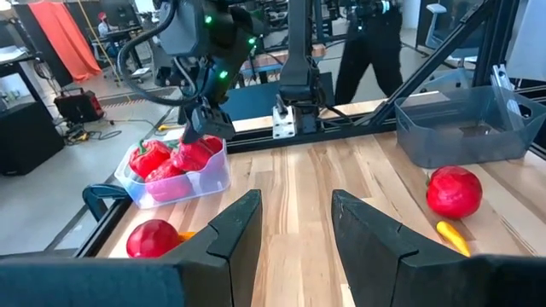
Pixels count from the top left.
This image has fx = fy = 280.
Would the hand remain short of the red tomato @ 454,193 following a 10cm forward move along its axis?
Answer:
yes
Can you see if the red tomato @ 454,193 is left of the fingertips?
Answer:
no
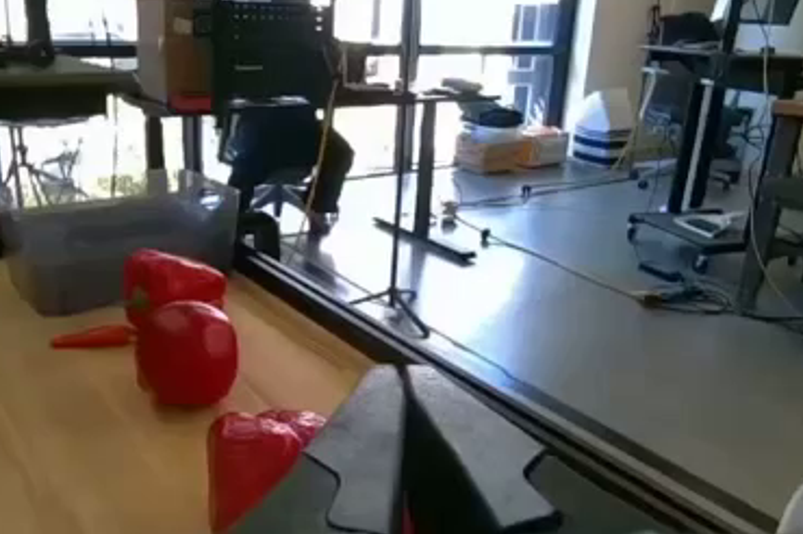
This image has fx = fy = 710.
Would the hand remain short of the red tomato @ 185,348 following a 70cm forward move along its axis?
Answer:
no
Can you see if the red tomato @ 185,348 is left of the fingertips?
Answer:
yes
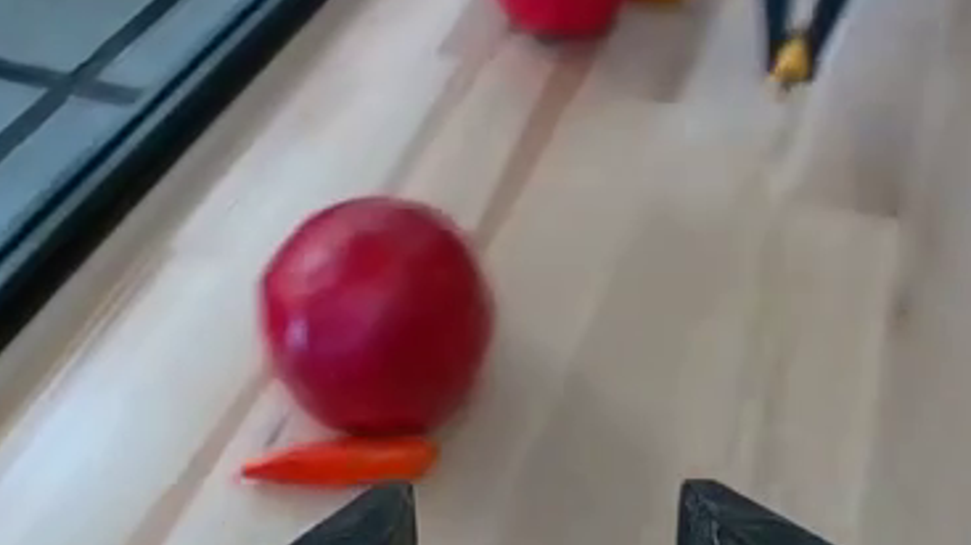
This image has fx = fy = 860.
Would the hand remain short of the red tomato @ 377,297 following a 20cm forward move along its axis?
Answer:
no
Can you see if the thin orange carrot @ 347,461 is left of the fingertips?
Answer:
yes
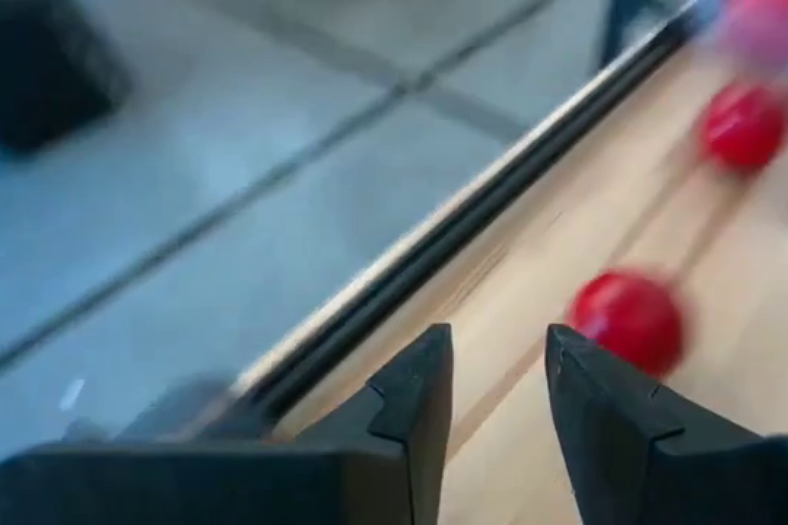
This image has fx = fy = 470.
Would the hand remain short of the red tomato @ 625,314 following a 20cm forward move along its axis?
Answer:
no
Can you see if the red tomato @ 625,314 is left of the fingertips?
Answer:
no
